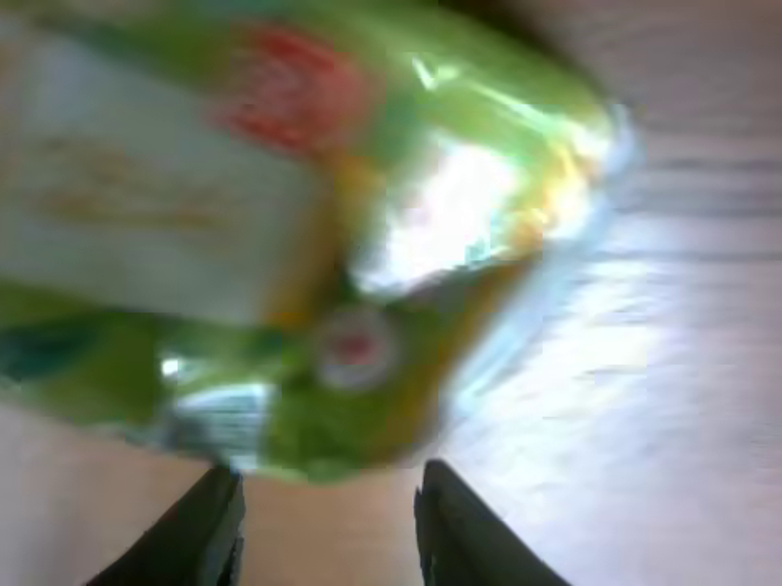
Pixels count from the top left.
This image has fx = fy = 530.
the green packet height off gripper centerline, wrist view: up: 42 mm
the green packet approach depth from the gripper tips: 28 mm
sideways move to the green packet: left: 26 mm
